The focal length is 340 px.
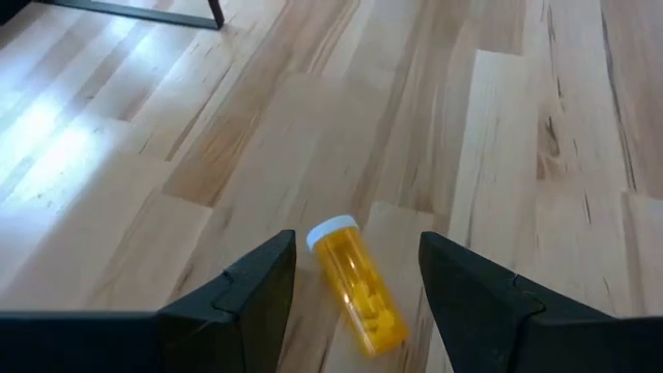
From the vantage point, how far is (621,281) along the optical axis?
0.162 metres

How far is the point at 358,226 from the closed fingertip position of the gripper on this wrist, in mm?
76

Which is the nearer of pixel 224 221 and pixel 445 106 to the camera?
pixel 224 221

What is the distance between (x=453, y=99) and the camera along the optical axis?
0.225m

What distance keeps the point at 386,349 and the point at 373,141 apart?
0.120m

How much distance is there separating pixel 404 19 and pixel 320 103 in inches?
4.29

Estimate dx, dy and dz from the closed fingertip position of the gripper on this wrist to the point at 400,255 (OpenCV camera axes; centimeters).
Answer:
(2.5, 1.6, 6.7)

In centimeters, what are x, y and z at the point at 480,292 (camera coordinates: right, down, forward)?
(3.2, 2.2, 7.2)

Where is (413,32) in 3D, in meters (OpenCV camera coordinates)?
(0.063, -0.122, 0.261)

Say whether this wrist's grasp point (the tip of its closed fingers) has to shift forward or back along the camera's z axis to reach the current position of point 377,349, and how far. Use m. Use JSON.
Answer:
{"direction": "forward", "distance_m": 0.038}

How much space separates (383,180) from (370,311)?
0.078m

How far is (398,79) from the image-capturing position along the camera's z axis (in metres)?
0.238

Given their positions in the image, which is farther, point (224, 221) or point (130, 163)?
point (130, 163)

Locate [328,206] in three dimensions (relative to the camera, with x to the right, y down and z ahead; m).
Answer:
(-0.003, 0.010, 0.192)

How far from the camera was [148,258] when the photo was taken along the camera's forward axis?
0.184 metres

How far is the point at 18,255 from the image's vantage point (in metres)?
0.189

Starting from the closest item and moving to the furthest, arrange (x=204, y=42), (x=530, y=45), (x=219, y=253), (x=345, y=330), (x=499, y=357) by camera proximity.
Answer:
(x=499, y=357) < (x=345, y=330) < (x=219, y=253) < (x=530, y=45) < (x=204, y=42)

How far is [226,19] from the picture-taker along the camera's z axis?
0.286 m

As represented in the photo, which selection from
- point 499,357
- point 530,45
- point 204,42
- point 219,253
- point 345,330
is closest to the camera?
point 499,357

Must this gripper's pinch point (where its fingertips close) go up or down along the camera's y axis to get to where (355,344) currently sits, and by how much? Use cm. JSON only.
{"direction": "down", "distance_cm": 5.4}

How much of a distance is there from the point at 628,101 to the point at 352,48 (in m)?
0.188

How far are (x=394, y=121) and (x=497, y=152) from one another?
0.066 m

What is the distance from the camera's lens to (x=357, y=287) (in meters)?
0.156

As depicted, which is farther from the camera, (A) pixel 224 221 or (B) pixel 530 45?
(B) pixel 530 45

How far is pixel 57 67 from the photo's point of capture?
268 mm

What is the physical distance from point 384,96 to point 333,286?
13.4 cm

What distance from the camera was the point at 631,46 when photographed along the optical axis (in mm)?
238
